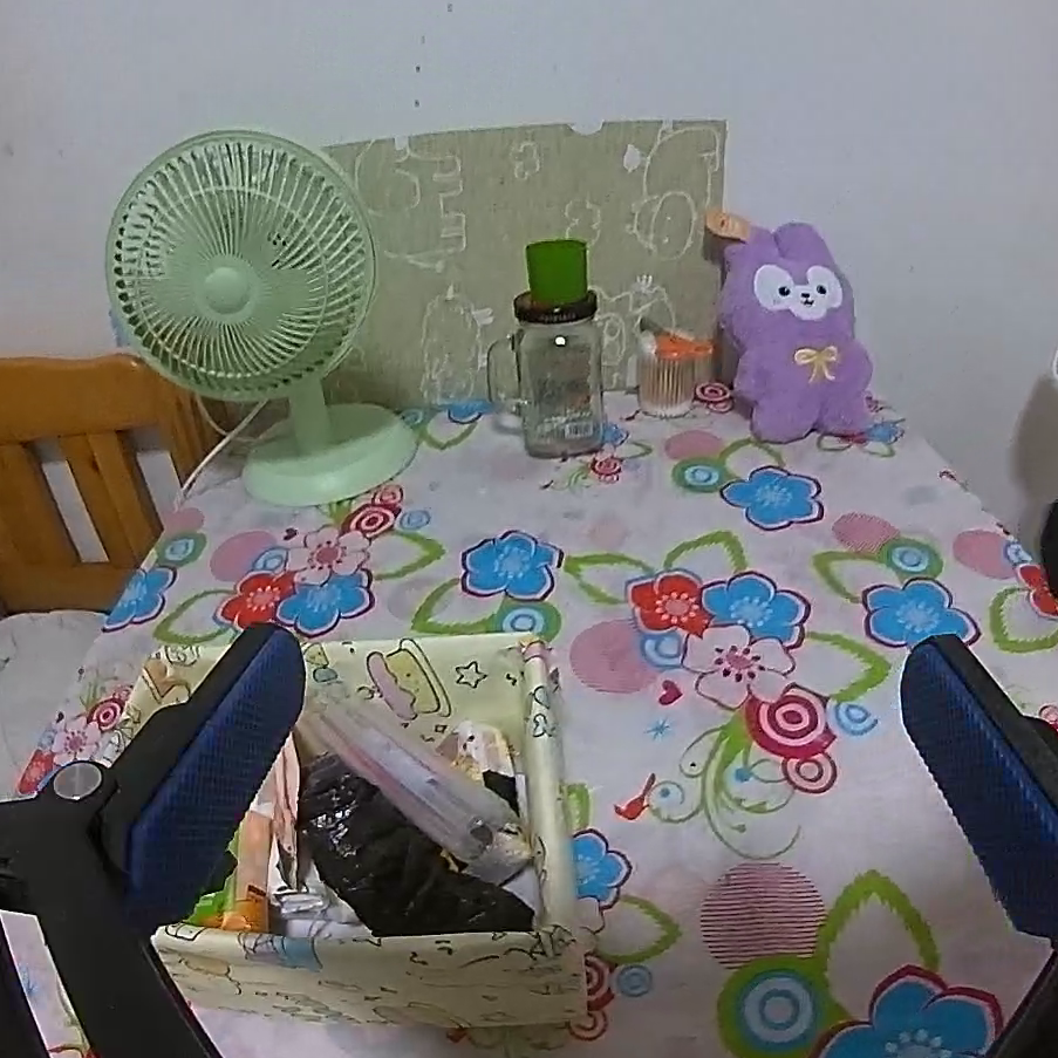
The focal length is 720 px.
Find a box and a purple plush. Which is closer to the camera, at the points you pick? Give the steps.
Box: pixel (381, 964), depth ≈ 17.6 cm
Purple plush: pixel (797, 338), depth ≈ 64.7 cm
Comparison: 17.6 < 64.7
Closer: box
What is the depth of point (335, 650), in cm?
30.3
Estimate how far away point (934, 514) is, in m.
0.539
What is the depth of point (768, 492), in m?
0.583
